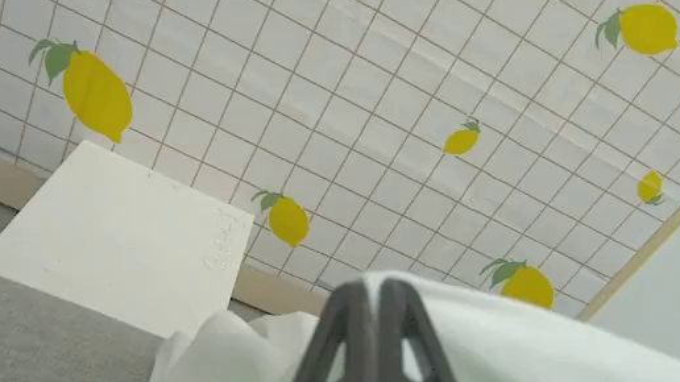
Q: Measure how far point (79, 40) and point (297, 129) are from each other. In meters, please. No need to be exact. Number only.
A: 0.25
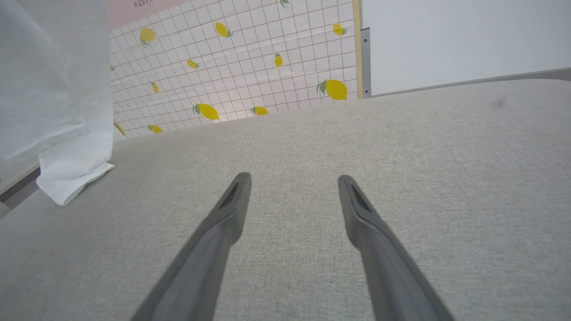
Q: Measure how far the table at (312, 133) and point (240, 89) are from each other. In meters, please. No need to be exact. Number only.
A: 0.70
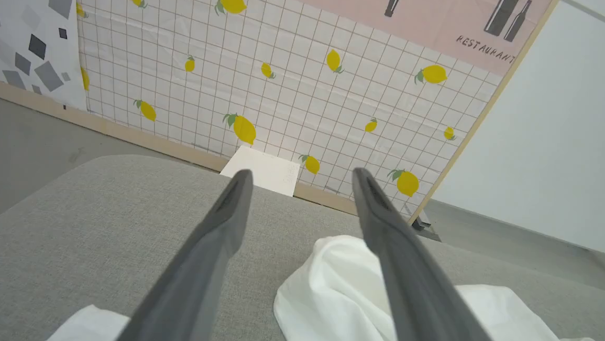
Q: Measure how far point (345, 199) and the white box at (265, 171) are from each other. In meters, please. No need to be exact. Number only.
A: 0.33
